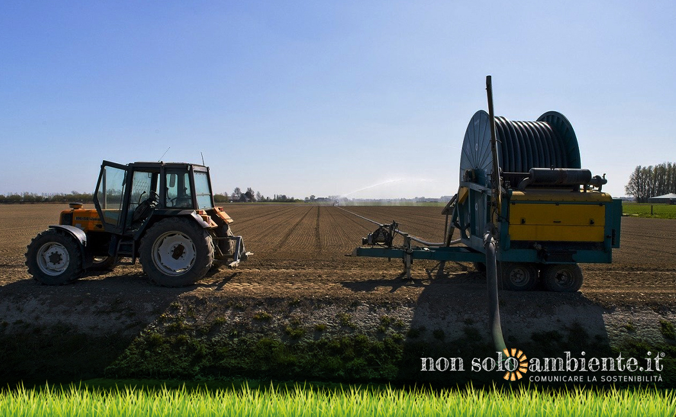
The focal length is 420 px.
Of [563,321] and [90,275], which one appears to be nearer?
[563,321]

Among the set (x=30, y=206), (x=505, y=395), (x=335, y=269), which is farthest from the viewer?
(x=30, y=206)

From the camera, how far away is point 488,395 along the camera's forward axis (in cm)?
403

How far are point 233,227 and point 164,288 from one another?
1766cm

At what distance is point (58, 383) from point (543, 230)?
7.96m

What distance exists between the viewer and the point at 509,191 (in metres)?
7.48

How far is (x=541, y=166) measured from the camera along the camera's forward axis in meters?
8.45

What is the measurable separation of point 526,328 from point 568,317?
32.4 inches

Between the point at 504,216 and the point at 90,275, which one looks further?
the point at 90,275

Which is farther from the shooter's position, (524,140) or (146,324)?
(524,140)

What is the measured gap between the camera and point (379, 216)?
43.5 m

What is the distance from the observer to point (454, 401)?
12.1 feet

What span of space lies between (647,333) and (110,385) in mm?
7914

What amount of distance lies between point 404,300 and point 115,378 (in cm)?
455

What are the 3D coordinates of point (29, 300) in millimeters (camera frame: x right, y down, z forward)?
(-5469, 1633, 7430)

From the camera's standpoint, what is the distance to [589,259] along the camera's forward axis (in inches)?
298

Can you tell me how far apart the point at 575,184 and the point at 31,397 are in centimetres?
830

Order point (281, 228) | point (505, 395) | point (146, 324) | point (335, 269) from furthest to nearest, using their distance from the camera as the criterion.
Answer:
point (281, 228)
point (335, 269)
point (146, 324)
point (505, 395)

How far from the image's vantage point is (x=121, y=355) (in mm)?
6121

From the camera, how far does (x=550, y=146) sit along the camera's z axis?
8.62m

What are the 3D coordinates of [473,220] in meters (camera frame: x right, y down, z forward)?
(2.97, 0.27, 9.16)

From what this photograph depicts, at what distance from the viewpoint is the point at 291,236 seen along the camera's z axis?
1945 centimetres

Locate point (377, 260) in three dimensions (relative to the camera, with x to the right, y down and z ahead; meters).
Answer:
(1.15, 1.51, 12.09)
